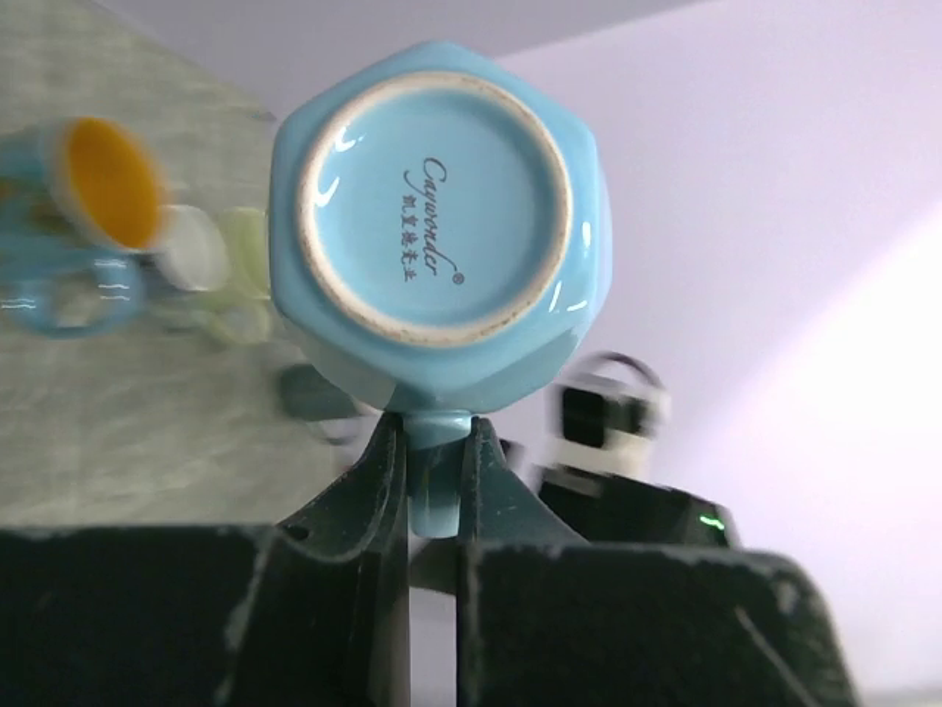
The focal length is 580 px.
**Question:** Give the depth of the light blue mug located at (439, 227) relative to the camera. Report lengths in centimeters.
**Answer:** The camera is 10.6 cm from the light blue mug located at (439, 227).

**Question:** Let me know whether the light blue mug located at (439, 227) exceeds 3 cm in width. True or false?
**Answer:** true

